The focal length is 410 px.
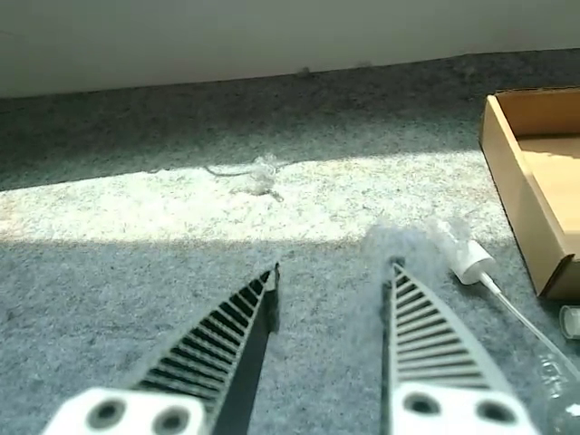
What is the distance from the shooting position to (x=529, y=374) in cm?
21.4

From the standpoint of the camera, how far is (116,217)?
1.086ft

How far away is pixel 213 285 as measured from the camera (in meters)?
0.276

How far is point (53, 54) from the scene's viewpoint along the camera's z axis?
1.448 ft

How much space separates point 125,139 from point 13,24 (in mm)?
174

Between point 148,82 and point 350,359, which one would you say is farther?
point 148,82

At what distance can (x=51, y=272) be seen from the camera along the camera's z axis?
301 millimetres

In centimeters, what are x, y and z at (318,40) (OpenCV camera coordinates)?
(2.9, -17.8, 41.4)

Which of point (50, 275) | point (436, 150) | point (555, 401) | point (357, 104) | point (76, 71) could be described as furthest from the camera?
point (76, 71)

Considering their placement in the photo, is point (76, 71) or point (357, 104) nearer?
point (357, 104)

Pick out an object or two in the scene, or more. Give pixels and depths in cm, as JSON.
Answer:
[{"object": "box", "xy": [521, 181], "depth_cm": 25.5}]

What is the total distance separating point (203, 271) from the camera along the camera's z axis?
0.285m

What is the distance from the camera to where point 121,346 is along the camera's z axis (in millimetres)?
255

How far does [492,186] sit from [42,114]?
1.493 feet

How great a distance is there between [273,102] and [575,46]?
306 millimetres

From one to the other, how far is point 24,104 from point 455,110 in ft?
1.529

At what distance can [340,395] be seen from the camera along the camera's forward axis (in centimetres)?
21.9

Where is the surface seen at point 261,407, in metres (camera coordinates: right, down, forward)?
(-0.015, 0.102, 0.221)
